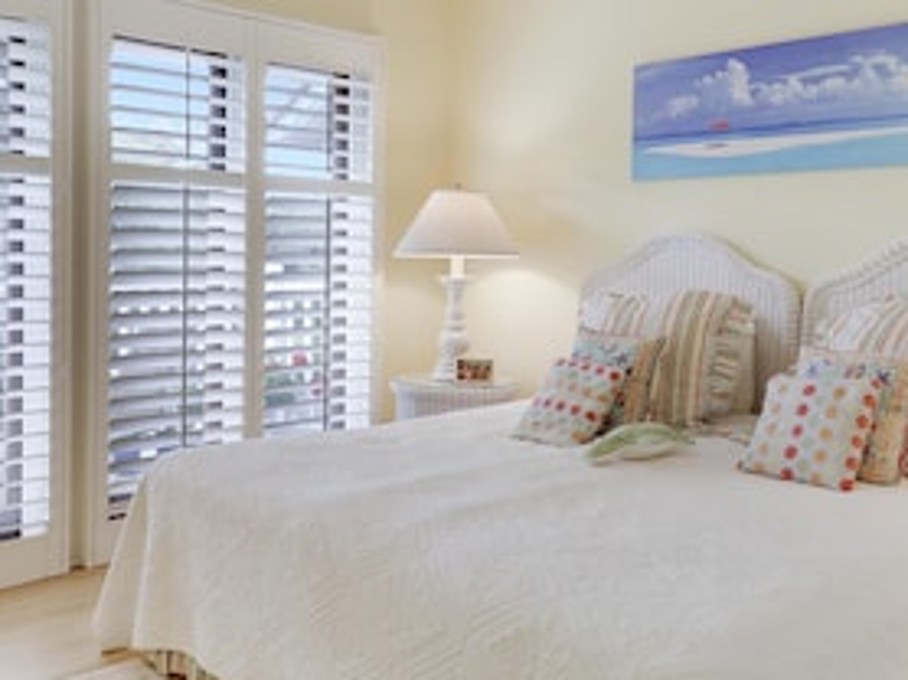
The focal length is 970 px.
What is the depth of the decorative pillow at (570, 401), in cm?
308.4
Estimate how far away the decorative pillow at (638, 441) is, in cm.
276.6
